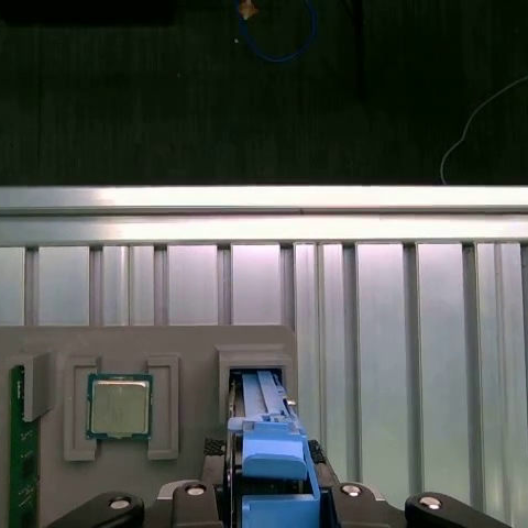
<question>Poking the processor chip at (119, 405) so it drifts away from the disk: left or right side, as the camera sees it?</question>
<answer>right</answer>
<question>Would pushing the processor chip at (119, 405) to the right, as seen from the camera, move it toward the disk?</question>
<answer>yes</answer>
<question>In the OpenGL convention, where the camera looks down the negative z axis, which object has the more negative z value, the disk or the processor chip at (119, 405)?</question>
<answer>the processor chip</answer>
